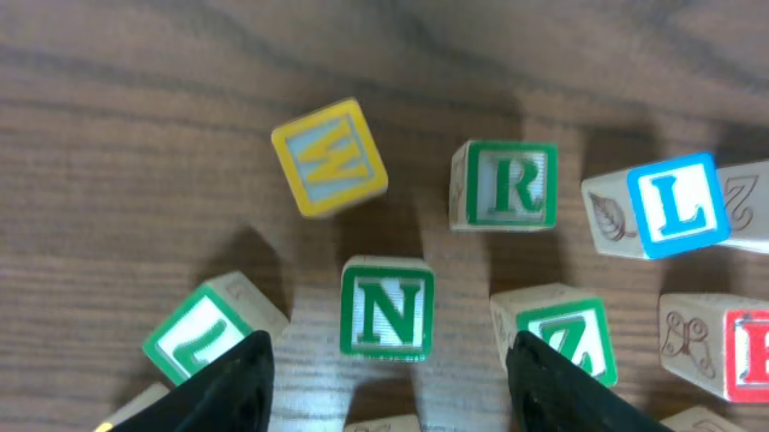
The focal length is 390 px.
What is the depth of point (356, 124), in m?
0.126
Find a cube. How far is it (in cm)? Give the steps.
Position in the image: (502, 190)
Edge pixels: (503, 142), (503, 229)
Apparent size = 229 - 142 = 87 px
Actual size ~ 2.9 cm
Depth = focal length * actual size / apparent size = 390 * 2.9 / 87 = 13.0 cm
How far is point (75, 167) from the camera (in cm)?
15.4
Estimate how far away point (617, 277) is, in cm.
15.7
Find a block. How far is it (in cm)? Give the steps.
Position in the image: (325, 145)
Edge pixels: (311, 113), (348, 205)
Apparent size = sqrt((348 - 311)**2 + (205 - 113)**2) = 99 px
Actual size ~ 3.2 cm
Depth = focal length * actual size / apparent size = 390 * 3.2 / 99 = 12.6 cm
